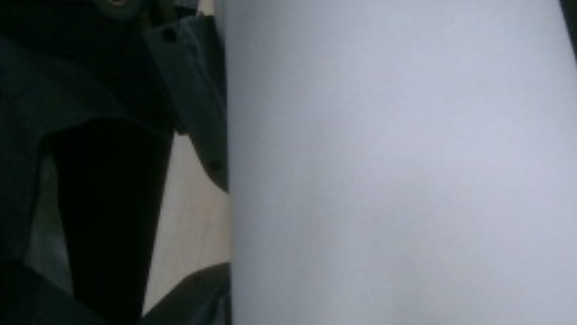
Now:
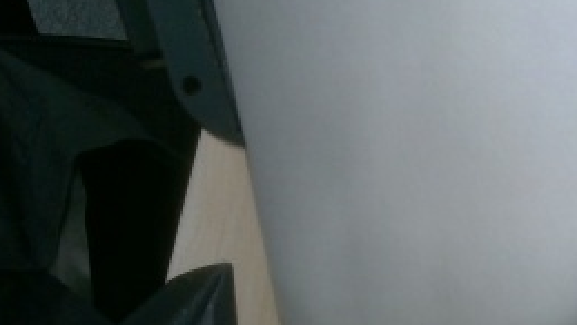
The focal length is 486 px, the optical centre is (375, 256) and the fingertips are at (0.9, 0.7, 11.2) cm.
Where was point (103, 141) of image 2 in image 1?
[71, 119]
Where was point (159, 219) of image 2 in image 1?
[137, 199]
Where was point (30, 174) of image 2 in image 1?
out of view
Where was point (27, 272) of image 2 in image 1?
out of view
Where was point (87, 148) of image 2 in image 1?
[55, 126]
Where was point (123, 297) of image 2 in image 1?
[105, 285]
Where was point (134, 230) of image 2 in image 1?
[112, 212]
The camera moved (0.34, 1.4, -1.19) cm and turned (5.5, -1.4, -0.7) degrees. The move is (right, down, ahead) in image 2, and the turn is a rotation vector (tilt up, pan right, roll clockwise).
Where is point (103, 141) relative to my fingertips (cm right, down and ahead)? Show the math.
In image 1: (71, 119)
Lens distortion: small
Without the rotation = (71, 119) rotated by (-5.5, 1.4, 0.7) degrees = (95, 166)
Parallax in y = 166 − 141 = 25 px
Pixels from centre = 166 − 256 = -90 px
Depth = (focal length × move down − pixels from centre × move ahead) ÷ parallax = (486 × 1.4 − (-90) × (-1.19)) ÷ 25 = (680.4 − 107.1) ÷ 25 = 573.3 ÷ 25 = 22.9 cm
Right of the camera = (x − centre x) × depth ÷ focal length = (103 − 375) × 22.9 ÷ 486 = -12.8 cm
Down from the camera = (y − centre y) × depth ÷ focal length = (141 − 256) × 22.9 ÷ 486 = -5.4 cm
Offset = (right, down, depth) − fingertips = (-12.8, -5.4, 22.9) − (0.9, 0.7, 11.2) = (-13.7, -6.1, 11.7) cm
Is that point where the fingertips would close? no
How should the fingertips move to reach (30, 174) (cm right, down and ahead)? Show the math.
In image 1: out of view, so can't triangulate
Estimated depth ≈ 24.2 cm
Right of the camera ≈ -17.4 cm
Down from the camera ≈ -4.1 cm
Offset = (right, down, depth) − fingertips = (-17.4, -4.1, 24.2) − (0.9, 0.7, 11.2) = (-18.3, -4.8, 13.0) cm
Is that point where the fingertips would close? no
